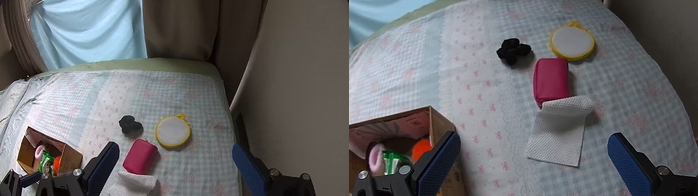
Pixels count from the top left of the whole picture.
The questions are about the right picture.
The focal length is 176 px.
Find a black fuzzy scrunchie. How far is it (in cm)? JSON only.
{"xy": [513, 51], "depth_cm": 38.1}
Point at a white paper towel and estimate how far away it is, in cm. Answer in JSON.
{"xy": [559, 134], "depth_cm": 31.7}
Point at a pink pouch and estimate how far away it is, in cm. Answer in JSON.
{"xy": [551, 80], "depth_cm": 33.2}
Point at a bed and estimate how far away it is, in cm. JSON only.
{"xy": [634, 85], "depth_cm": 35.5}
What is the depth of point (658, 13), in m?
0.465
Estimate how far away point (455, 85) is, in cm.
38.5
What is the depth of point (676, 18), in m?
0.393
